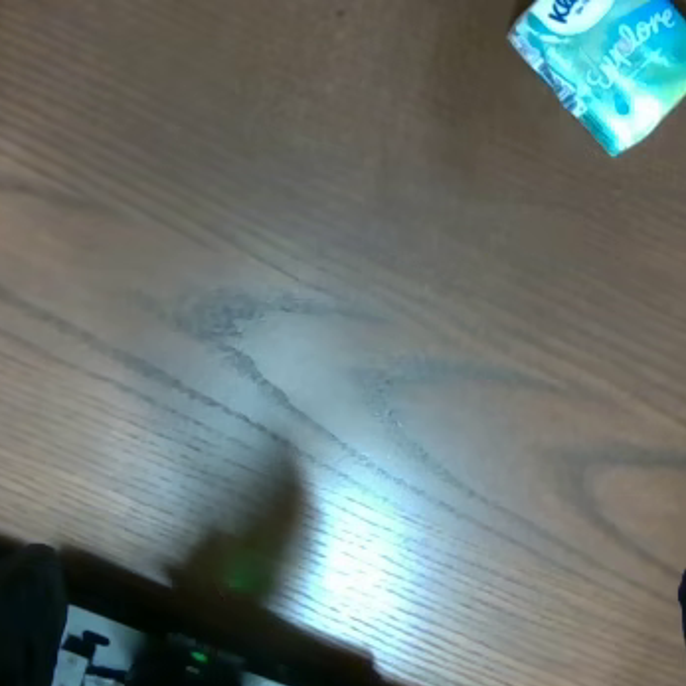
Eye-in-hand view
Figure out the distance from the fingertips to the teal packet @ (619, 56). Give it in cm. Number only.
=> 26
